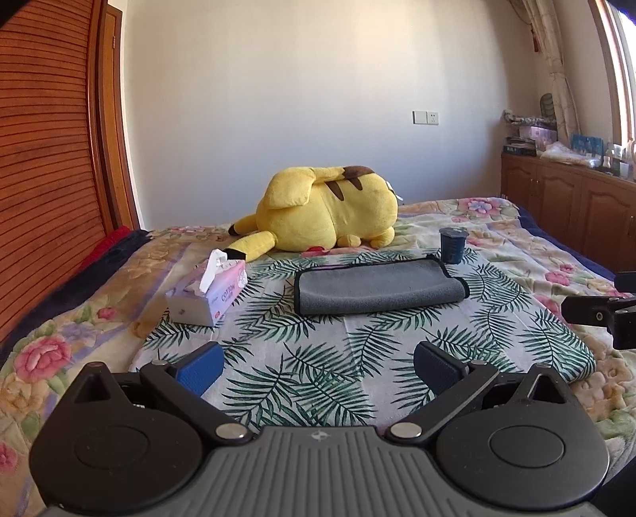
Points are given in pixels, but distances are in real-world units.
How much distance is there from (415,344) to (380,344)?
48 mm

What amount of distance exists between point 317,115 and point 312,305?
57.95 inches

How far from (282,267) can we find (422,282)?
301mm

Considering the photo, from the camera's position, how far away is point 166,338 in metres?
0.415

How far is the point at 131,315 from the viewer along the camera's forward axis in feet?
1.642

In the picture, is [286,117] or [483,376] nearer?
[483,376]

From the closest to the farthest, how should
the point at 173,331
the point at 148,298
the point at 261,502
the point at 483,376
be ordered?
the point at 261,502, the point at 483,376, the point at 173,331, the point at 148,298

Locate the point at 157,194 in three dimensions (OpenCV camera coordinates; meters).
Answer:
(-1.084, -0.535, 1.691)

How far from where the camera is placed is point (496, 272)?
1.826 ft

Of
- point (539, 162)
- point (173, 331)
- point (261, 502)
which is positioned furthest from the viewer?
point (539, 162)

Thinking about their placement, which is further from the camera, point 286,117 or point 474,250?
point 286,117

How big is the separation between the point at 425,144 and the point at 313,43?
0.933m

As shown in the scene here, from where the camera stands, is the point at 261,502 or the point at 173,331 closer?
the point at 261,502

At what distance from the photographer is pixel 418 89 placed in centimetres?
148.2

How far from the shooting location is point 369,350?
1.234 feet

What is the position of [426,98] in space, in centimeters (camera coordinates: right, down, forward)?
(64.8, -109.1, 150.8)

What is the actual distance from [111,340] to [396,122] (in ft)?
5.771

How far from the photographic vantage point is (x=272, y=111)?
1525 millimetres

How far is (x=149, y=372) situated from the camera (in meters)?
0.083

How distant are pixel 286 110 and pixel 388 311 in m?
1.511

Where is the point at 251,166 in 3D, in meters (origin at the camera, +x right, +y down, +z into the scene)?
(-0.423, -0.658, 1.667)

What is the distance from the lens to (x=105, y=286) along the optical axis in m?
0.565

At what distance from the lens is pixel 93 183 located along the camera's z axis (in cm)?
69.2
